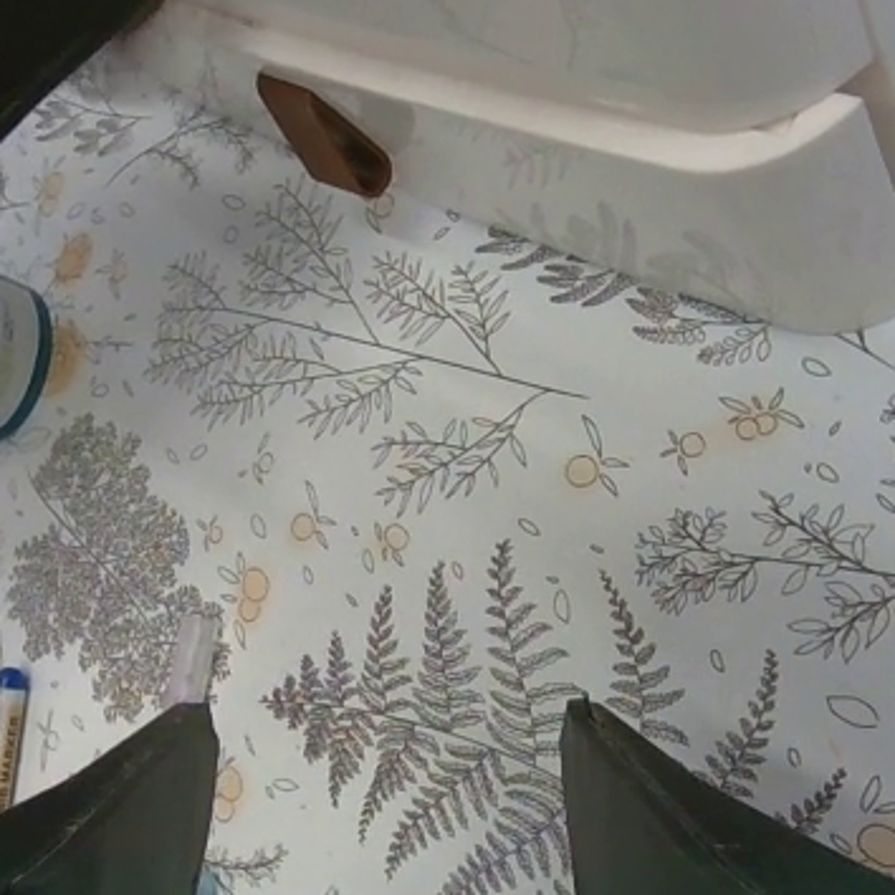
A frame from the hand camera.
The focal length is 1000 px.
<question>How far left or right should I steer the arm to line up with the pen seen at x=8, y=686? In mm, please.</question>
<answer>left 136 mm</answer>
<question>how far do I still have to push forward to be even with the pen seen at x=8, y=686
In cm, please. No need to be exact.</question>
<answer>12 cm</answer>
